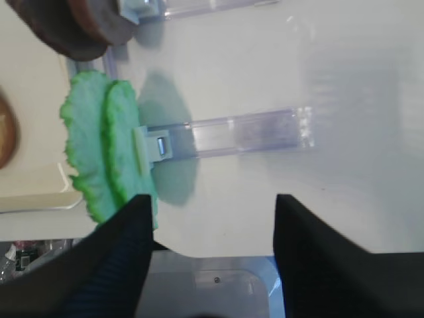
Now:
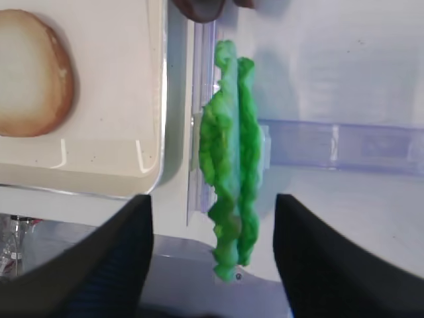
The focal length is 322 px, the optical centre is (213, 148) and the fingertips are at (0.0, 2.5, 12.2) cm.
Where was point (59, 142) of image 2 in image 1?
[9, 174]
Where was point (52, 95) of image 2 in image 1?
out of view
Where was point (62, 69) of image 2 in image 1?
[1, 115]
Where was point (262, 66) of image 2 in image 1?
[154, 85]
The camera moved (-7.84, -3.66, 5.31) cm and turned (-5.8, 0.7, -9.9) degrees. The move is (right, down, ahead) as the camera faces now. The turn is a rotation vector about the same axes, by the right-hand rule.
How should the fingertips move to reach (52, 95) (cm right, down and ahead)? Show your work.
Same point in image 1: out of view, so can't triangulate
Depth by eye ≈ 24.7 cm
Right of the camera = (x - centre x) × depth / focal length = (52 - 213) × 24.7 / 322 = -12.3 cm
Down from the camera = (y - centre y) × depth / focal length = (95 - 148) × 24.7 / 322 = -4.1 cm
From the fingertips = (right, down, depth) - fingertips = (-12.3, -4.1, 24.7) - (0.0, 2.5, 12.2) = (-12.3, -6.6, 12.5) cm
Between the fingers? no
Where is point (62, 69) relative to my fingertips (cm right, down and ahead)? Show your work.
Same point in image 1: (1, 115)
Lens distortion: small
Without the rotation = (1, 115) rotated by (5.8, -0.7, 9.9) degrees = (3, 44)
Disparity in x = 3 - 62 = -59 px
Pixels from centre = 3 - 213 = -210 px
Depth = (focal length × move right - pixels from centre × move ahead) / disparity = (322 × (-7.84) - (-210) × 5.31) / (-59) = (-2524.48 - (-1115.1)) / (-59) = -1409.38 / (-59) = 23.9 cm
Right of the camera ≈ -11.1 cm
Down from the camera ≈ -5.7 cm
From the fingertips = (right, down, depth) - fingertips = (-11.1, -5.7, 23.9) - (0.0, 2.5, 12.2) = (-11.1, -8.2, 11.7) cm
Between the fingers? no
